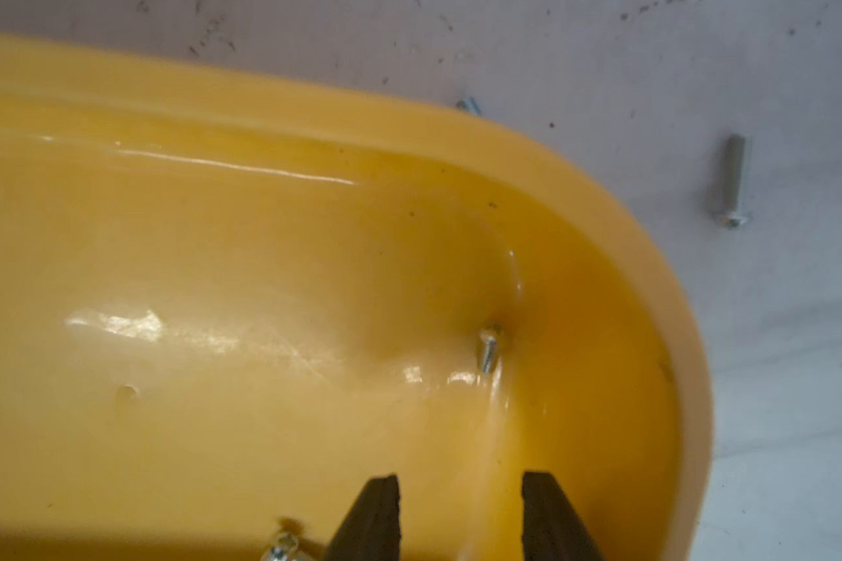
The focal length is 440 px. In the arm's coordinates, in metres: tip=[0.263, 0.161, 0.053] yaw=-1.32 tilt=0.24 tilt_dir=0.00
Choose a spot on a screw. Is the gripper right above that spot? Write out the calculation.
Screw: pixel (733, 220)
Where the gripper would land: (451, 397)
Offset right in the picture ≈ 0.082 m
Offset up in the picture ≈ 0.050 m
Picture right, in the arm's axes = (cos(yaw), sin(yaw)) = (cos(-1.32), sin(-1.32)) = (0.248, -0.969)
Picture up, in the arm's axes = (-sin(yaw), cos(yaw)) = (0.969, 0.248)
Move = offset right * picture right + offset up * picture up = 0.082 * (0.248, -0.969) + 0.050 * (0.969, 0.248) = (0.069, -0.067) m
New position = tip + move = (0.263, 0.161) + (0.069, -0.067) = (0.332, 0.094) m
Distance to move = sqrt(0.069^2 + (-0.067)^2) = 0.096 m
Lined up (within 0.02 m)? 0.096 >= 0.02, so no
